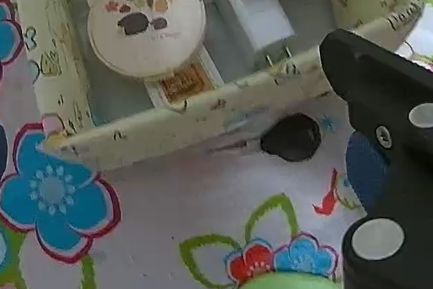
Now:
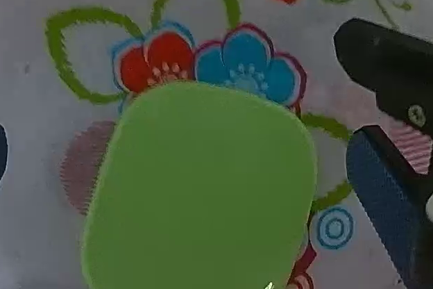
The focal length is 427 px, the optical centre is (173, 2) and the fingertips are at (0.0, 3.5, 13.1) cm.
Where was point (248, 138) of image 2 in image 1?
out of view
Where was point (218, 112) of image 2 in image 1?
[289, 286]
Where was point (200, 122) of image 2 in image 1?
out of view
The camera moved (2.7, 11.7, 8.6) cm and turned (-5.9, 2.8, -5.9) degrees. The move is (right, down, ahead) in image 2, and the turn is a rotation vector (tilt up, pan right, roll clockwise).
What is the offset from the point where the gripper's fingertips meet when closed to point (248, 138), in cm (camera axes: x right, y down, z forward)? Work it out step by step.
Same point in image 1: out of view, so can't triangulate
Depth by eye ~ 13.8 cm
Right of the camera ~ 2.5 cm
Down from the camera ~ 4.6 cm
Offset = (right, down, depth) - fingertips = (2.5, 4.6, 13.8) - (0.0, 3.5, 13.1) = (2.5, 1.1, 0.7) cm
Between the fingers? maybe
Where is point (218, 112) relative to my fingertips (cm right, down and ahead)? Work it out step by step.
Same point in image 1: (289, 286)
Lens distortion: too large to triangulate
Depth by eye ~ 14.1 cm
Right of the camera ~ 1.5 cm
Down from the camera ~ 3.8 cm
Offset = (right, down, depth) - fingertips = (1.5, 3.8, 14.1) - (0.0, 3.5, 13.1) = (1.5, 0.3, 1.0) cm
Between the fingers? maybe
